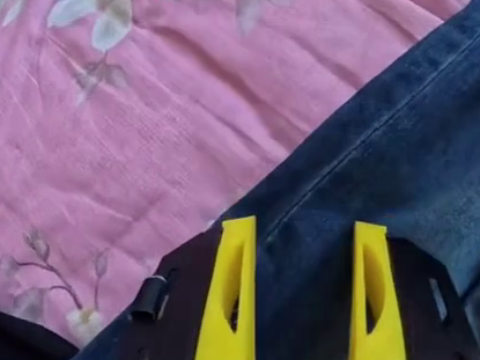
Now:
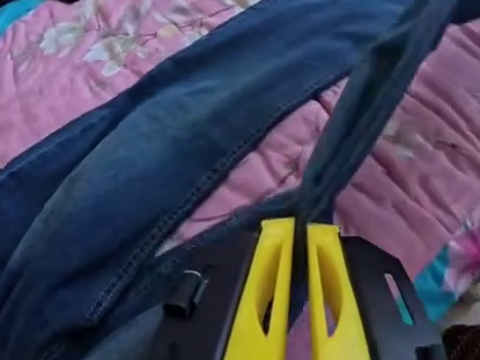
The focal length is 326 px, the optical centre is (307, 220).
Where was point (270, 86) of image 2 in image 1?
[464, 69]
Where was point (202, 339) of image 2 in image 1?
on the gripper
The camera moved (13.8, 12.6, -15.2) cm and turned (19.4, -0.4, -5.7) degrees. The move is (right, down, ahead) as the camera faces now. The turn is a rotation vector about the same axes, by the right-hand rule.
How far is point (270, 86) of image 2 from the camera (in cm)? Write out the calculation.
Same point in image 1: (464, 69)
Lens distortion: too large to triangulate
Depth by eye ≈ 33.3 cm
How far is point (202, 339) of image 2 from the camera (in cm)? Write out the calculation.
Same point in image 1: it moves with the camera, so can't triangulate
Depth by eye ≈ 7.5 cm
